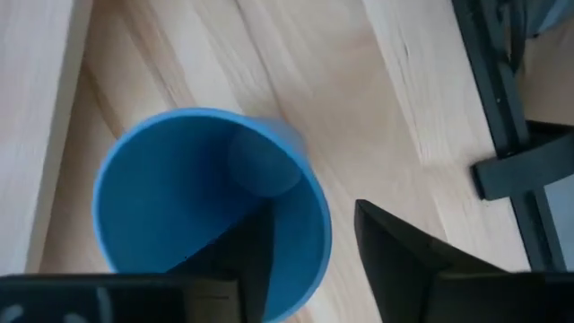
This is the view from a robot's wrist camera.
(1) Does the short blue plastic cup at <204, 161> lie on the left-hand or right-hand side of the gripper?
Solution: left
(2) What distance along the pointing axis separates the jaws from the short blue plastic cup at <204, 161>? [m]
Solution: ~0.059 metres
